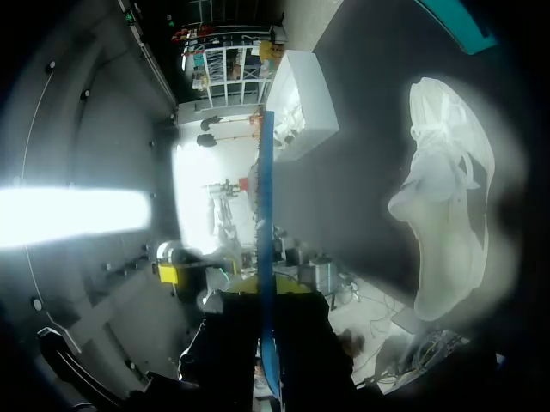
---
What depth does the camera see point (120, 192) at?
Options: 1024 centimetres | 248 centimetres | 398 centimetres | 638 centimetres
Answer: 248 centimetres
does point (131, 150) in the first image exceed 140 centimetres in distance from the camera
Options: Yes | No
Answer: Yes
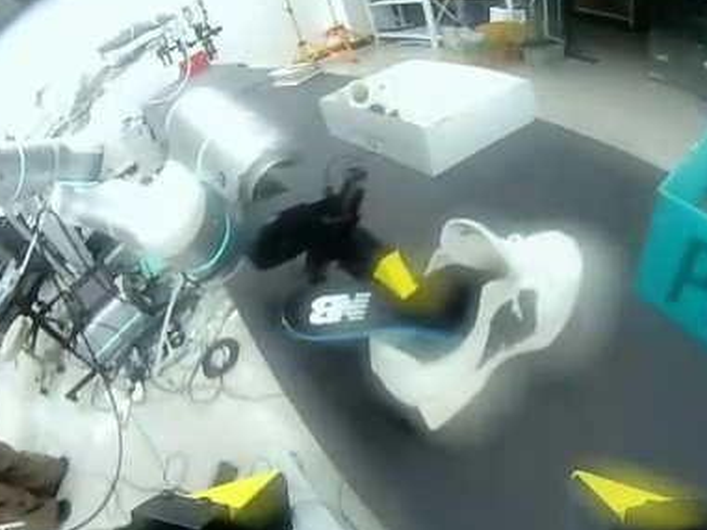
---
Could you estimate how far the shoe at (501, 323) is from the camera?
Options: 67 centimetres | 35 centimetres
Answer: 35 centimetres
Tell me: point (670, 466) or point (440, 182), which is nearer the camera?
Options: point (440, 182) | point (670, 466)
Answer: point (670, 466)
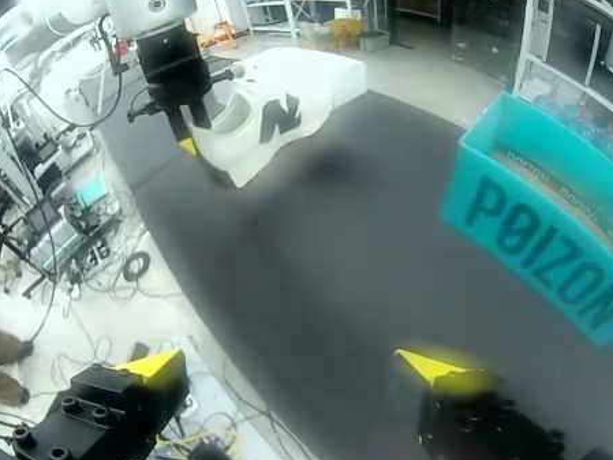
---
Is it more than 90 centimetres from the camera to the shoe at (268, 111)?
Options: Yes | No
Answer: No
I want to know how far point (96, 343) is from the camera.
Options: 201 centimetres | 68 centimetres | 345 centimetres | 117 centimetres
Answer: 117 centimetres
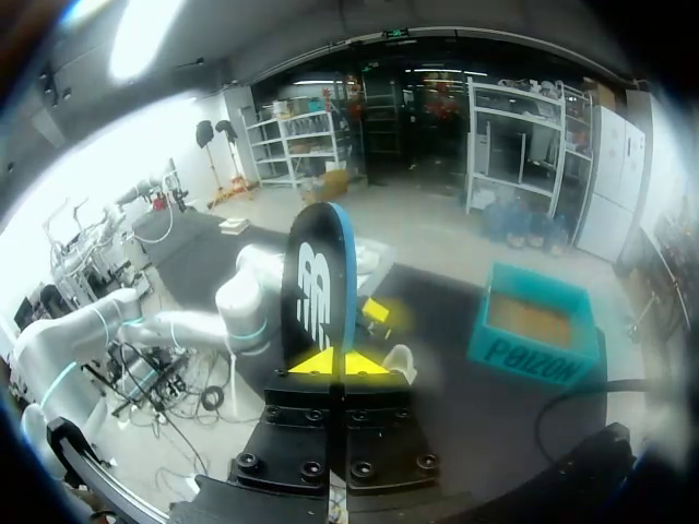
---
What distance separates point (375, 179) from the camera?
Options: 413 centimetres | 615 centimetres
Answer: 413 centimetres
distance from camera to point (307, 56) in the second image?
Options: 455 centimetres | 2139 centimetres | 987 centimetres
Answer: 455 centimetres
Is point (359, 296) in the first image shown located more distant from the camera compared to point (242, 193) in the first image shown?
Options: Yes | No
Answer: No
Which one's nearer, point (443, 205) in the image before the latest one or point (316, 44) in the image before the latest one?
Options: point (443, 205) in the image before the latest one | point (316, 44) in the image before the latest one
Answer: point (443, 205) in the image before the latest one
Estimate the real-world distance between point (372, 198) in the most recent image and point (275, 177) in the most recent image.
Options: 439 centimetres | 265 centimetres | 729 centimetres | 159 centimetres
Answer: 265 centimetres
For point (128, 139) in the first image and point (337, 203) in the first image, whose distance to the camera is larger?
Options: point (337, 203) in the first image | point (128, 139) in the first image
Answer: point (128, 139) in the first image
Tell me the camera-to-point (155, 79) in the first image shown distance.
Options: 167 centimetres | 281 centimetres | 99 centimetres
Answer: 281 centimetres
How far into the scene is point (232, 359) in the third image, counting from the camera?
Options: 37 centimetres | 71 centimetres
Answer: 37 centimetres
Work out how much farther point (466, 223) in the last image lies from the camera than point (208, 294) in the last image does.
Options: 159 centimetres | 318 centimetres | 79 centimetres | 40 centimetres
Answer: 159 centimetres
